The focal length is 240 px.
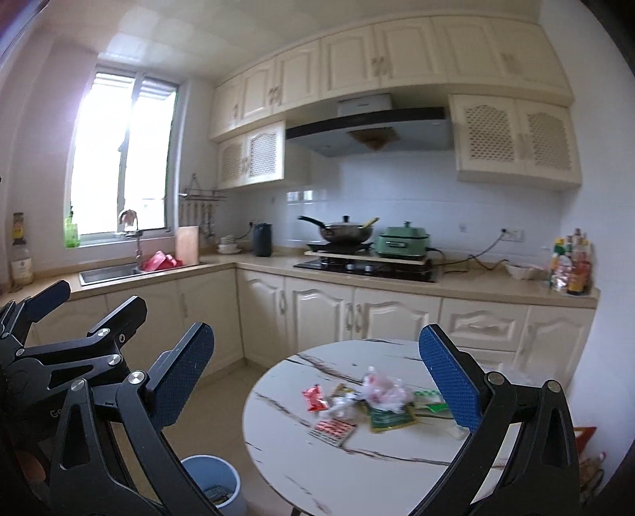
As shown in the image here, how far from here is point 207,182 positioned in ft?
6.305

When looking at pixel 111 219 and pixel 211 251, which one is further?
pixel 211 251

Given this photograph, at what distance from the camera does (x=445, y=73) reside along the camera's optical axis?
882mm

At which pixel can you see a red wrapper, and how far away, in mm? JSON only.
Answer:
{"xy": [316, 398], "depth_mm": 433}

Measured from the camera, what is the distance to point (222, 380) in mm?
1495

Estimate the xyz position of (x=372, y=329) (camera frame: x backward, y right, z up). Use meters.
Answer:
(-1.116, 0.280, -0.358)

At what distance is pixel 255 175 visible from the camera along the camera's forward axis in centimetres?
175.9

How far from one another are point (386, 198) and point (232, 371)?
1.643 m

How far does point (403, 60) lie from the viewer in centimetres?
98.2

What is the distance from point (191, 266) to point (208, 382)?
789mm

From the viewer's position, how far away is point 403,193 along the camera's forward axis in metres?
1.528

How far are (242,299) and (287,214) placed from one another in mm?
821

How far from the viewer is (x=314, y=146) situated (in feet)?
4.984

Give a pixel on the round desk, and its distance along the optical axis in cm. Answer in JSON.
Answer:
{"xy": [278, 445], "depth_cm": 30.9}

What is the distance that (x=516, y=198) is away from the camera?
1.131 meters

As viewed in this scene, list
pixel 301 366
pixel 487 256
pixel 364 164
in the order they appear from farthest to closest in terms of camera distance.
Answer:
pixel 364 164 > pixel 487 256 > pixel 301 366

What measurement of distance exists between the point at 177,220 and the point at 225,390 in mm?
1321

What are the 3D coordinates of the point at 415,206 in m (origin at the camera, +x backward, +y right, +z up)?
(-1.495, 0.665, 0.317)

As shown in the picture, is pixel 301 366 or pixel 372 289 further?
pixel 372 289
